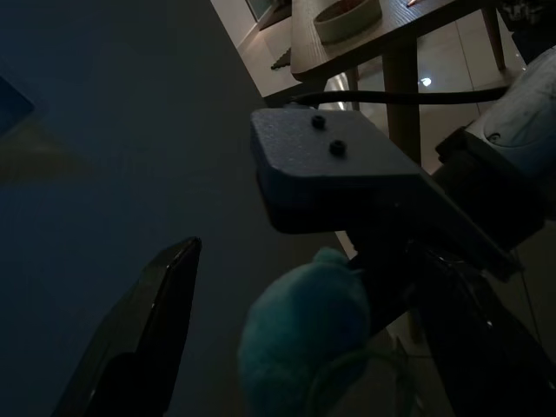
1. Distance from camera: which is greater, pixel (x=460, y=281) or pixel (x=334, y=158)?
pixel (x=334, y=158)
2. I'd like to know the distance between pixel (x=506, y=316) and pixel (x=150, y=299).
3.0 inches
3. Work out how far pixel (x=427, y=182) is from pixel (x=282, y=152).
2.1 inches
